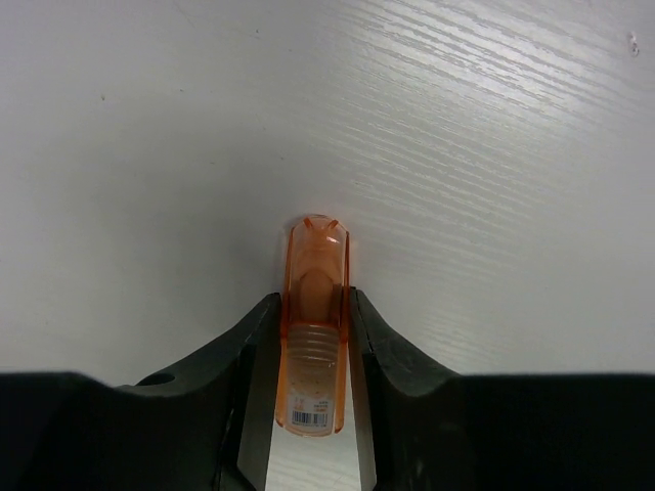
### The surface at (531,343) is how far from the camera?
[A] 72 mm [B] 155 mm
[B] 155 mm

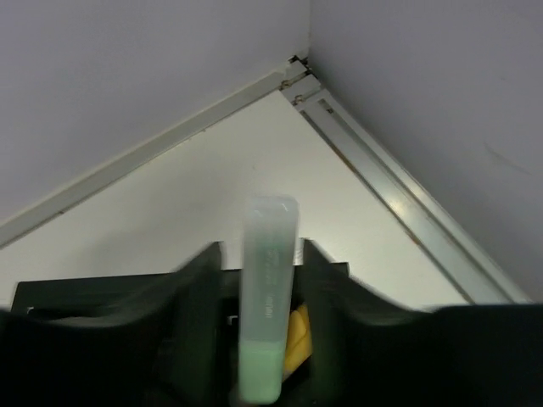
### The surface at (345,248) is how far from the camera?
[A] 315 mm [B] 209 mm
[A] 315 mm

